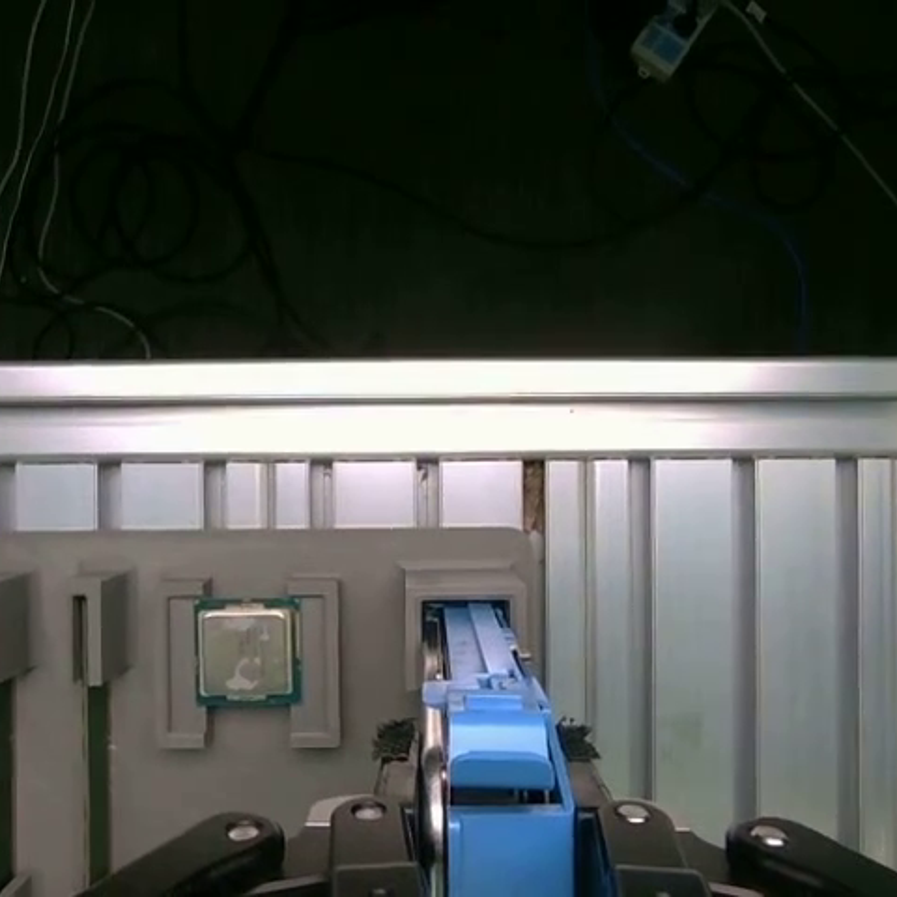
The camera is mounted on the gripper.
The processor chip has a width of 3.7 centimetres.
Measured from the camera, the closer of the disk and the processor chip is the disk.
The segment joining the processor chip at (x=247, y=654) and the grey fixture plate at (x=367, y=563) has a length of 5.2 centimetres.
